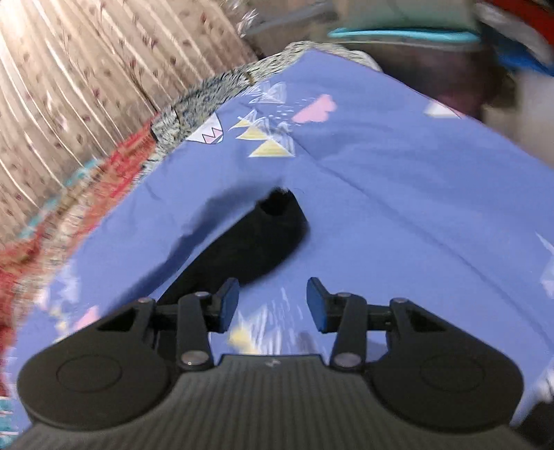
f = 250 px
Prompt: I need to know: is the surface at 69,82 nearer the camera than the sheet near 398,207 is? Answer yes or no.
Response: No.

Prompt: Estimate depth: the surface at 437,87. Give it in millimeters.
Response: Approximately 338 mm.

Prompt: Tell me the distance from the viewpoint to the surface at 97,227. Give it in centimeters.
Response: Approximately 48.7 cm.

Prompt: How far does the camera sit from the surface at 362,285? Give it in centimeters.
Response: Approximately 25.5 cm.

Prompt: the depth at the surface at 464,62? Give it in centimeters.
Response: Approximately 26.0 cm.

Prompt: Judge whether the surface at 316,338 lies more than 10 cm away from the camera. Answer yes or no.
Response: Yes.

